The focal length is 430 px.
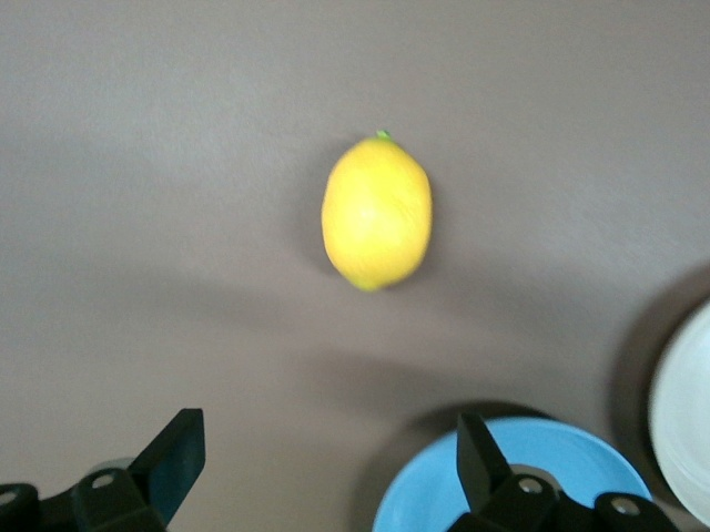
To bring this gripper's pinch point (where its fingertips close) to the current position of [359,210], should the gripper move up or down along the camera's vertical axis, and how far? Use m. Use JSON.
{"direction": "up", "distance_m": 0.094}

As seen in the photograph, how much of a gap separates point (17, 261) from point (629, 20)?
0.43 meters

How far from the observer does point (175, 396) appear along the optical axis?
308 mm

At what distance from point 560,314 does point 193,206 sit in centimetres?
26.1

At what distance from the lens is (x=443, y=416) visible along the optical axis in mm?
308

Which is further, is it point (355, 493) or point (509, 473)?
point (355, 493)

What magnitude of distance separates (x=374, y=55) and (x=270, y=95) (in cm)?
7.1

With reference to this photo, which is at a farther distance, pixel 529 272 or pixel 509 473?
pixel 529 272

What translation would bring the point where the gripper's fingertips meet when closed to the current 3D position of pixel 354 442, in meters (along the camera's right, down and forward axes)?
(0.007, 0.063, 0.147)

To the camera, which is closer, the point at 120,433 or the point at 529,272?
the point at 529,272

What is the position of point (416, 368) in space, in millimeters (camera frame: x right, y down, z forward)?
(41, 69, 302)

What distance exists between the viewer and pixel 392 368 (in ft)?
0.99

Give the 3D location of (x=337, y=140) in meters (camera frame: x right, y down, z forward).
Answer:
(-0.013, -0.085, 0.280)

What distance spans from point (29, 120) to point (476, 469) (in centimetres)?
33.5

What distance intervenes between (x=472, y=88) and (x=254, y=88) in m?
0.14

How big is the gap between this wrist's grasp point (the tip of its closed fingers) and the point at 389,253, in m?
0.10

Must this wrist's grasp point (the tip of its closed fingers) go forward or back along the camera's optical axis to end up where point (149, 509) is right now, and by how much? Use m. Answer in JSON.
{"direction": "back", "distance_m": 0.077}

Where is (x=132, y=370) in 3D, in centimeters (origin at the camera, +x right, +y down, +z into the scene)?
(-16.2, 7.2, 30.6)

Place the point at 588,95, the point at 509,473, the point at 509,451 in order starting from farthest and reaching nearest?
the point at 509,451
the point at 588,95
the point at 509,473

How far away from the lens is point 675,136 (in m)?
0.28

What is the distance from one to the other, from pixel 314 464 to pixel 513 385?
15.5 centimetres

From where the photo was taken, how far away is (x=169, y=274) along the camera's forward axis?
29.5 cm

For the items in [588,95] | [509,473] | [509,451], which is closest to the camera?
[509,473]

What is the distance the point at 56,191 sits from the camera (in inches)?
11.31

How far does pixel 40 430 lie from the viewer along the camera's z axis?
31.3 centimetres

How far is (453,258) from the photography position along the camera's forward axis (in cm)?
29.1

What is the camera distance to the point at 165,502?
0.12 meters
